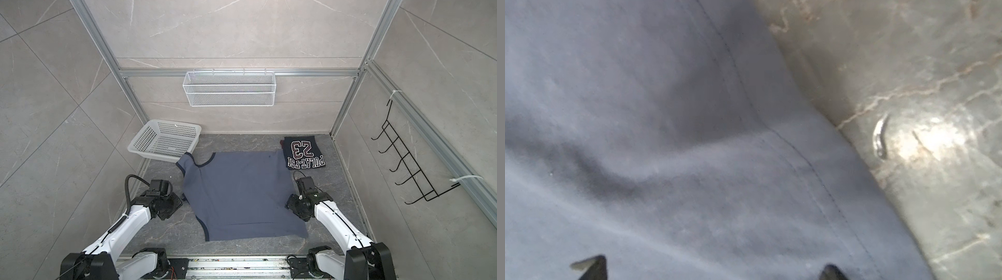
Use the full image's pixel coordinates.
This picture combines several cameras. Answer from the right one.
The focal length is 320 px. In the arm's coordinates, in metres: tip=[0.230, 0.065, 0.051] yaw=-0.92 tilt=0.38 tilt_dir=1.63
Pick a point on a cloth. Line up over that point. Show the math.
Cloth: at (528, 60)
Going straight down, the gripper lands at: (744, 198)
Offset right in the picture ≈ -0.098 m
Offset up in the picture ≈ 0.052 m
Picture right, in the arm's axes = (cos(yaw), sin(yaw)) = (cos(-0.92), sin(-0.92)) = (0.606, -0.796)
Picture up, in the arm's axes = (-sin(yaw), cos(yaw)) = (0.796, 0.606)
Move = offset right × picture right + offset up × picture up = -0.098 × (0.606, -0.796) + 0.052 × (0.796, 0.606) = (-0.018, 0.110) m
Goal = tip + move = (0.230, 0.065) + (-0.018, 0.110) = (0.212, 0.175) m
Distance to move = √((-0.018)² + 0.110²) = 0.111 m
Lined up to begin with (within 0.02 m)? 0.111 ≥ 0.02, so no
